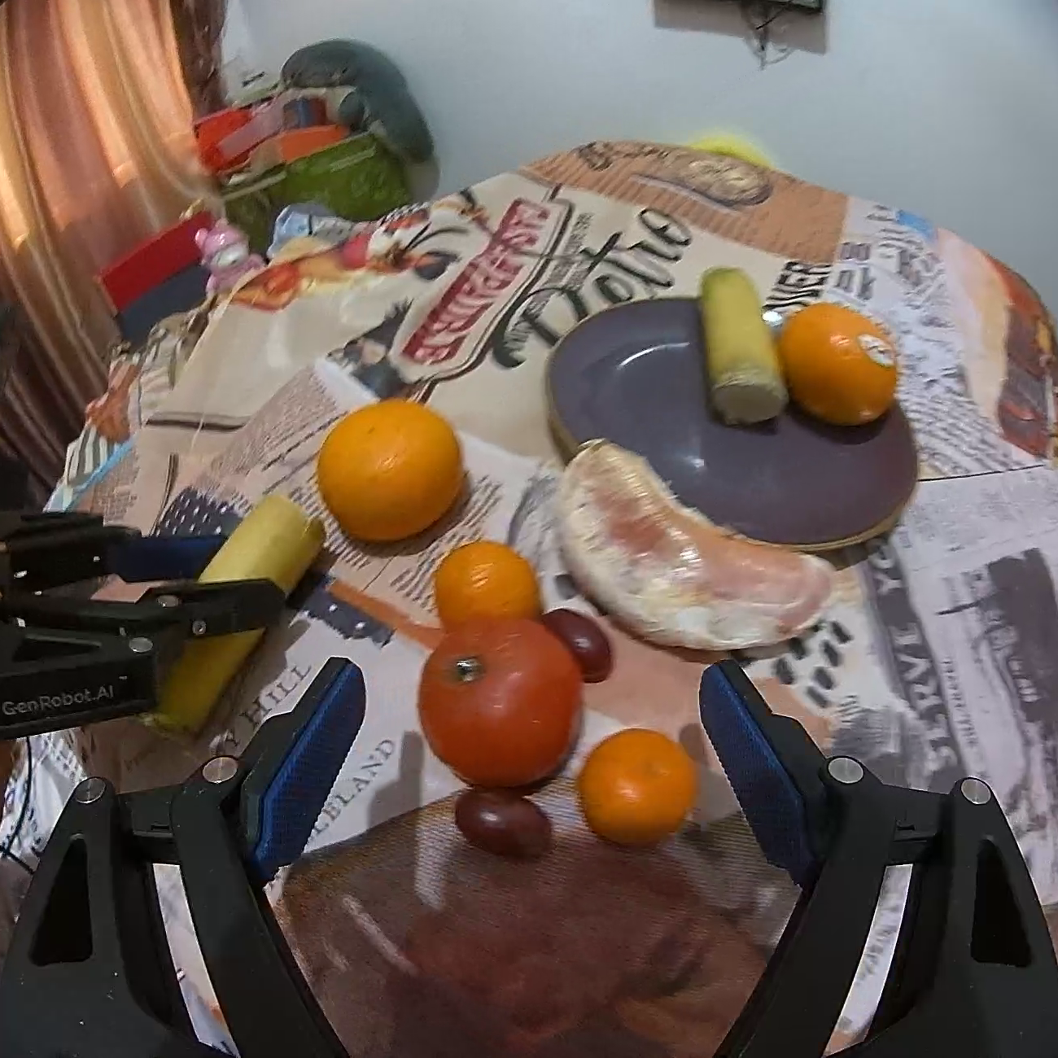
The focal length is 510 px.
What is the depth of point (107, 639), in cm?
9.3
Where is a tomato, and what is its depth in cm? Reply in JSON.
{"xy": [501, 684], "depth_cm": 12.5}
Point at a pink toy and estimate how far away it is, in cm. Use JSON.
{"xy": [225, 247], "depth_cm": 67.7}
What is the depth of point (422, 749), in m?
0.15
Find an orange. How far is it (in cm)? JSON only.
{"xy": [392, 461], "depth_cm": 18.5}
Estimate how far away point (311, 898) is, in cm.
11.5
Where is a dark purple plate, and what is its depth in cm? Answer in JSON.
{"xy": [795, 479], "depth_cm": 20.6}
